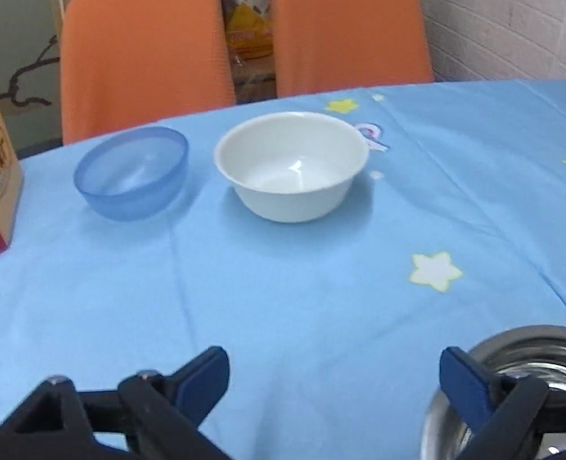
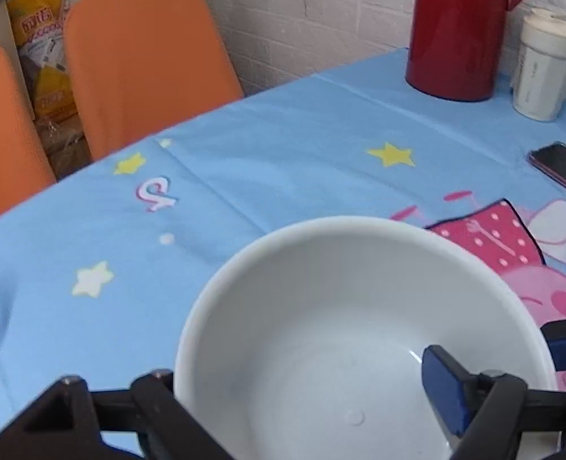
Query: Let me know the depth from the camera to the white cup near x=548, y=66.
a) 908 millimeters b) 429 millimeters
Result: b
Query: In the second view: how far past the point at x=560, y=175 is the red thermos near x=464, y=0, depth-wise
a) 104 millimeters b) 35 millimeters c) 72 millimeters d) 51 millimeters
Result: c
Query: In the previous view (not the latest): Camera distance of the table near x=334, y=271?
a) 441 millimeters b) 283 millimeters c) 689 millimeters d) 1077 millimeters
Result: b
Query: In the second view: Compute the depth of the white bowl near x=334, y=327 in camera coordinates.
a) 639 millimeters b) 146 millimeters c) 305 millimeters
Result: b
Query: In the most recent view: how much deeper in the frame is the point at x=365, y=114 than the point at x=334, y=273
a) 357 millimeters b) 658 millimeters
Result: a
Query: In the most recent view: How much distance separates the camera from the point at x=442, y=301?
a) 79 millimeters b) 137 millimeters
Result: b
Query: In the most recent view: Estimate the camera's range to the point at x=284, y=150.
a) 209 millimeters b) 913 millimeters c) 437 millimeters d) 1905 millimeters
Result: c
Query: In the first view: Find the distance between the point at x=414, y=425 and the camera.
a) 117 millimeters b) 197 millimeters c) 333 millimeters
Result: b
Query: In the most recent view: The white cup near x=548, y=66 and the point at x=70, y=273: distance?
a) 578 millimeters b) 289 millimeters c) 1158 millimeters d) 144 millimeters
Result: a
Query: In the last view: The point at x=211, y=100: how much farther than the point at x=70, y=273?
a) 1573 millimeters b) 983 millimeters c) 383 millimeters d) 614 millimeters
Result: d
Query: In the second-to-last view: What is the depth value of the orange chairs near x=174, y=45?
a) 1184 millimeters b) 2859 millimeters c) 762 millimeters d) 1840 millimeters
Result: c
